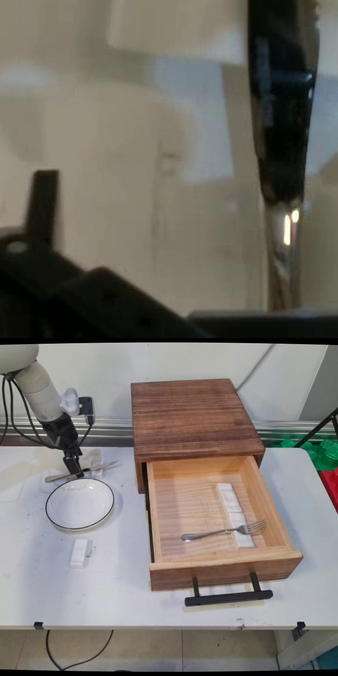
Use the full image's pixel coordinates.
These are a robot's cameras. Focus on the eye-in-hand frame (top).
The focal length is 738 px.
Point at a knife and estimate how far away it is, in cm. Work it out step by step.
Location: (282, 15)
Opposite edges: (247, 39), (318, 39)
Apparent size = 318 − 247 = 71 px
True size ≈ 1.8 cm
Distance = focal length × true size ÷ apparent size = 738 × 1.8 ÷ 71 = 18.7 cm
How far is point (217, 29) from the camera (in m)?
0.203
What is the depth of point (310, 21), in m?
0.191
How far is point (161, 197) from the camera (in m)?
0.221
